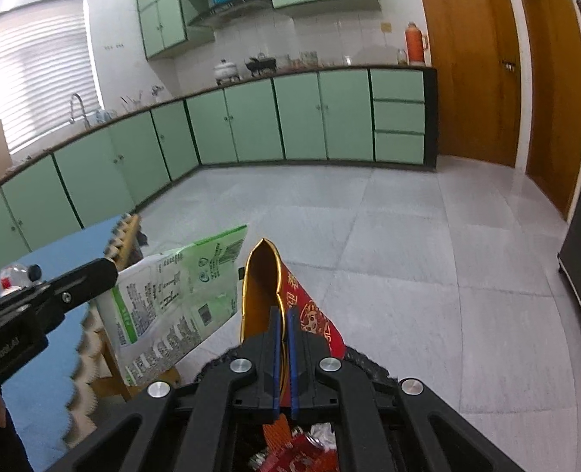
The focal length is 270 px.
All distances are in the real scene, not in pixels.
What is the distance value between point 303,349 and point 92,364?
0.25 meters

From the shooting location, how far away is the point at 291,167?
210.7 centimetres

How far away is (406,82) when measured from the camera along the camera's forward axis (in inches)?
56.45

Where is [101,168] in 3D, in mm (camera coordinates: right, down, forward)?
(-1343, -501, 1499)

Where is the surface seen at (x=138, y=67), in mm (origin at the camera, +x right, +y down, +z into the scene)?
(-1581, -1795, 2024)

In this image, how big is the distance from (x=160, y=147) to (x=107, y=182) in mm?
601

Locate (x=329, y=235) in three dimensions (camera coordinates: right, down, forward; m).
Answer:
(0.180, -0.003, 1.226)

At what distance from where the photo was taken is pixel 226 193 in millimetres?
1842

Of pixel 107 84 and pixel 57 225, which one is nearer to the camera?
pixel 57 225

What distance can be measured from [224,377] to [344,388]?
0.114ft

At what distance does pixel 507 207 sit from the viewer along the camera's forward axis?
4.005 feet

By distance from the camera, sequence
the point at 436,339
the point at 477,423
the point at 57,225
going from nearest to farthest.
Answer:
the point at 477,423 < the point at 436,339 < the point at 57,225

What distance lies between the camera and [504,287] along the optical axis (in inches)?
30.27

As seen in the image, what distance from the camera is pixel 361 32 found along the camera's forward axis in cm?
173.0

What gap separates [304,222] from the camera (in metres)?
1.35

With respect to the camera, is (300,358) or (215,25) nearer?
(300,358)

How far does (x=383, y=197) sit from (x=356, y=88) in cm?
81.0

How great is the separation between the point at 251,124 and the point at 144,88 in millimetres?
1378

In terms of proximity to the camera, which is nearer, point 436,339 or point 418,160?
point 436,339

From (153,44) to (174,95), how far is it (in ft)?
2.37

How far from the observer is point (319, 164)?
206.8 centimetres

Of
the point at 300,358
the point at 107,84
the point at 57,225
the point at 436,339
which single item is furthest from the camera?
the point at 107,84

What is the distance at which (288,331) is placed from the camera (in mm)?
100
